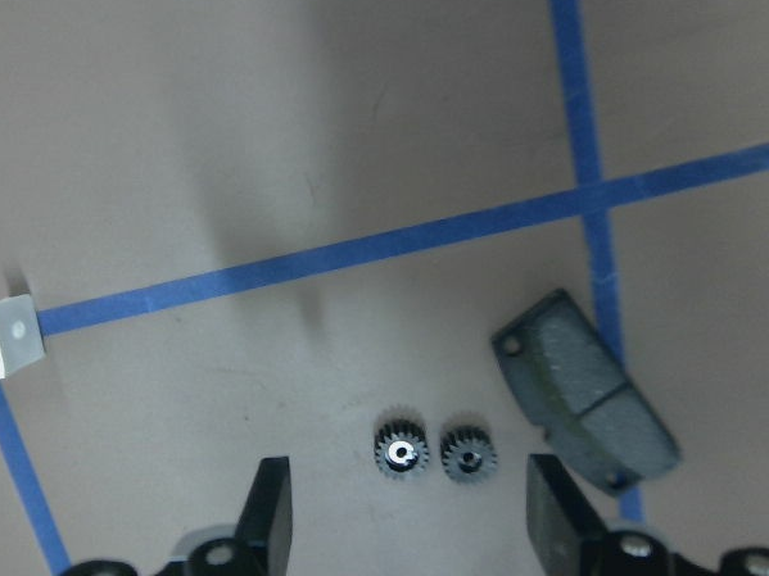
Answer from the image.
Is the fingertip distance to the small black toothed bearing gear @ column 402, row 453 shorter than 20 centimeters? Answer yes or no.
Yes

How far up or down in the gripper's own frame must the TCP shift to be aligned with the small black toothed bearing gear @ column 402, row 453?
2.5 centimeters down

